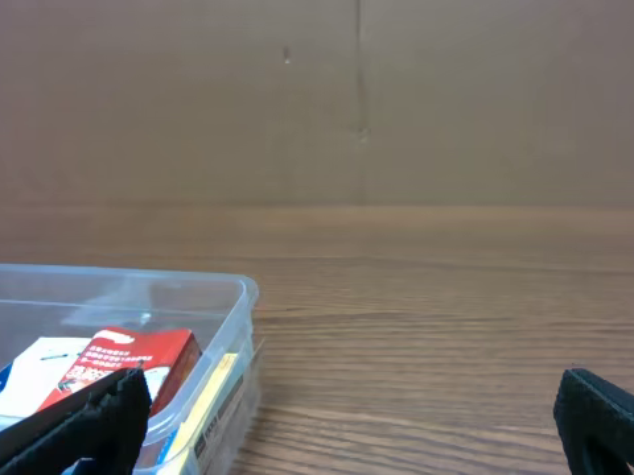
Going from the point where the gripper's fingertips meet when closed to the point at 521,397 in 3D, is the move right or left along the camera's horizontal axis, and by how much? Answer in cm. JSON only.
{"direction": "right", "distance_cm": 14.2}

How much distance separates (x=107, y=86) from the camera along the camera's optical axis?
65.9 cm

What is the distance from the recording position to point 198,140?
0.664 metres

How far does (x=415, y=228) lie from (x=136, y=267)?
0.354m

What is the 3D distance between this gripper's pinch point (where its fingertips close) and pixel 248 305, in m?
0.195

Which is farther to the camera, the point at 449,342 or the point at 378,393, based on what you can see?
the point at 449,342

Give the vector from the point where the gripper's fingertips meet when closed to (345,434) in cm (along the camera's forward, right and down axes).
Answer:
(20.0, 1.4, 10.2)

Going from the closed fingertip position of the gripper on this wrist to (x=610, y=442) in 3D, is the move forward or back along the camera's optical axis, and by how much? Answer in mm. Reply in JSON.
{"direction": "back", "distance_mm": 22}

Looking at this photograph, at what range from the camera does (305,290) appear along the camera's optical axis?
1.503 ft

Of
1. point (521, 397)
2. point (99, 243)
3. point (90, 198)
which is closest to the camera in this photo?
point (521, 397)

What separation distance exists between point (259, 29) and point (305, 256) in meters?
0.310

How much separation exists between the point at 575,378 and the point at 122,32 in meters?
0.701

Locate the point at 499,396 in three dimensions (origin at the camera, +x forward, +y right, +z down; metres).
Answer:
(0.305, 0.134, 0.117)

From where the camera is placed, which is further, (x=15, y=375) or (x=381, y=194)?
(x=381, y=194)

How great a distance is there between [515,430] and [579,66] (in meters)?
0.446

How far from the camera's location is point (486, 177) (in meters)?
0.584

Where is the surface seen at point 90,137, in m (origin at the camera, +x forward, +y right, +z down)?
(0.706, -0.360, -0.160)

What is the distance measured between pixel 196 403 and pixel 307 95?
18.50 inches

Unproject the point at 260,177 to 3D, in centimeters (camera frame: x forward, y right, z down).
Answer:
(66.7, -8.5, -9.2)

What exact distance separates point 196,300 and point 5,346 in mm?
208

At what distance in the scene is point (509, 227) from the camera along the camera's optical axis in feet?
1.742

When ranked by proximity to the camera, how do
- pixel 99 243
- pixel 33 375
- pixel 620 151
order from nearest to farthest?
pixel 33 375
pixel 620 151
pixel 99 243

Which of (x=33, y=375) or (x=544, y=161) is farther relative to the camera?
(x=544, y=161)

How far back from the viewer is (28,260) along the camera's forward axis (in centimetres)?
59.3

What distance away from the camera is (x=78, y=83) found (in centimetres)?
66.8

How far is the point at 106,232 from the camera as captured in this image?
25.50 inches

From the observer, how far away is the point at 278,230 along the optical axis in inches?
23.45
